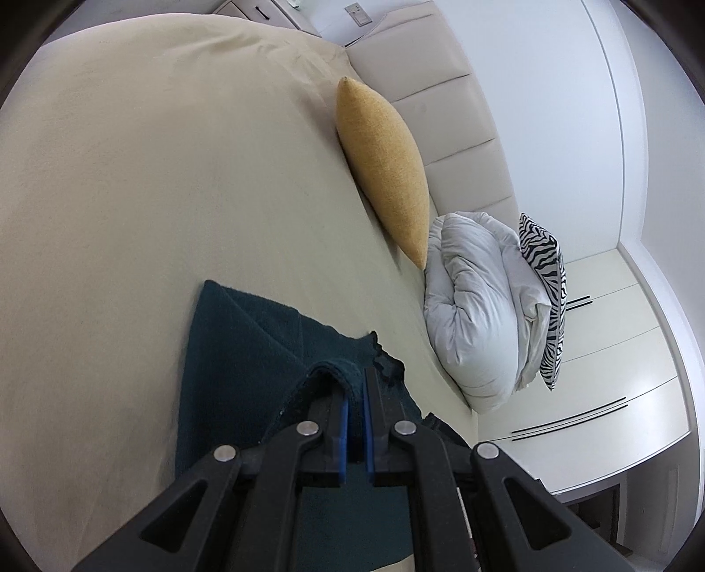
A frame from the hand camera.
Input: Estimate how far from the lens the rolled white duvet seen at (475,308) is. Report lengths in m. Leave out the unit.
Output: 0.580
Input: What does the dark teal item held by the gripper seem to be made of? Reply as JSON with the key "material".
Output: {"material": "fabric"}
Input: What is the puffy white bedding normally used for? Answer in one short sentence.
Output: It is normally used to keep a person warm while sleeping in bed.
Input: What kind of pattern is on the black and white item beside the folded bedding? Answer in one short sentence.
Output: It has an irregular striped pattern like a zebra's coat.
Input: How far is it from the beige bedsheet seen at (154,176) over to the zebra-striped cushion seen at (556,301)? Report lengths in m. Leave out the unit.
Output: 0.790
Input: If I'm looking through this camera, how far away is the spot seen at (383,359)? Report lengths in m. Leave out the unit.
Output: 0.349
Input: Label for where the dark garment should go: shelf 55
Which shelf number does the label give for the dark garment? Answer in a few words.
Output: Shelf 55
